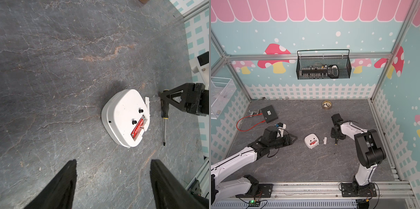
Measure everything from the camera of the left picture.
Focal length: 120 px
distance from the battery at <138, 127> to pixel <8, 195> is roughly 0.201 m
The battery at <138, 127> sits 0.225 m from the camera.
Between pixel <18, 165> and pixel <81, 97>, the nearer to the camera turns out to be pixel <18, 165>.
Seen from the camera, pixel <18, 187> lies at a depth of 0.146 m.
